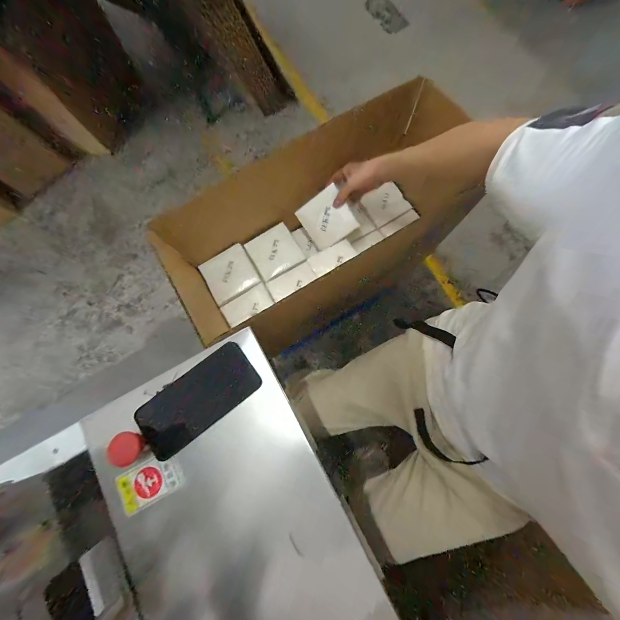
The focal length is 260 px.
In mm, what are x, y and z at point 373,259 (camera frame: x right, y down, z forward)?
(102, -82, 422)

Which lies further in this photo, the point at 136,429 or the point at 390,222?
the point at 390,222

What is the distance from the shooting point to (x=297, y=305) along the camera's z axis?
0.420 metres

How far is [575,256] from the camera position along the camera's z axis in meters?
0.212

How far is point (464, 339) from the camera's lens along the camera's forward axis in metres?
0.428

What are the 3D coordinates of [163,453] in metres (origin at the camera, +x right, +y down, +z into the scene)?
(-0.190, 0.186, 0.340)

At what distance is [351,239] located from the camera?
747 mm

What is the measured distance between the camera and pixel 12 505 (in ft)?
0.973

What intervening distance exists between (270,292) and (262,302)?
3.5 centimetres

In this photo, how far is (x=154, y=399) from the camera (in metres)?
0.352

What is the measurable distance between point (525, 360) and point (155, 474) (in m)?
0.468

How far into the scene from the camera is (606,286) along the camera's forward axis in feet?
0.621

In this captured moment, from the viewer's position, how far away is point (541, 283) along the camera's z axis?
0.837ft

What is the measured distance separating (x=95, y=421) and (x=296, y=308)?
31.8 centimetres

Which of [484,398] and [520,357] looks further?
[484,398]

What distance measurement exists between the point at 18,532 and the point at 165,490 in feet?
0.464

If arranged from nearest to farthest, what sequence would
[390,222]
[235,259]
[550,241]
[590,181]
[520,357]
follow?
[590,181] → [550,241] → [520,357] → [235,259] → [390,222]

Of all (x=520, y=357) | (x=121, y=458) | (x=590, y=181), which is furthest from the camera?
(x=121, y=458)

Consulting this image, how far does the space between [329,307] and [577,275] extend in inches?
11.16

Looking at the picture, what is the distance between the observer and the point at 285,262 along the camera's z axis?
66.1 centimetres

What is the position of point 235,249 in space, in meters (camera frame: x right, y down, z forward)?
(-0.187, -0.152, 0.654)

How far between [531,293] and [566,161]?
0.395 ft

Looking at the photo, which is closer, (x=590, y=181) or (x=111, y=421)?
(x=590, y=181)
